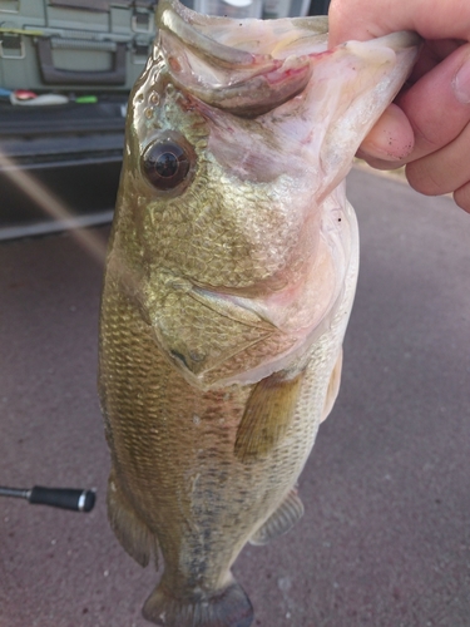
the black rubber grip grip opening: 23 mm
longest extent of the black rubber grip: 75 mm
depth to the black rubber grip: 963 mm
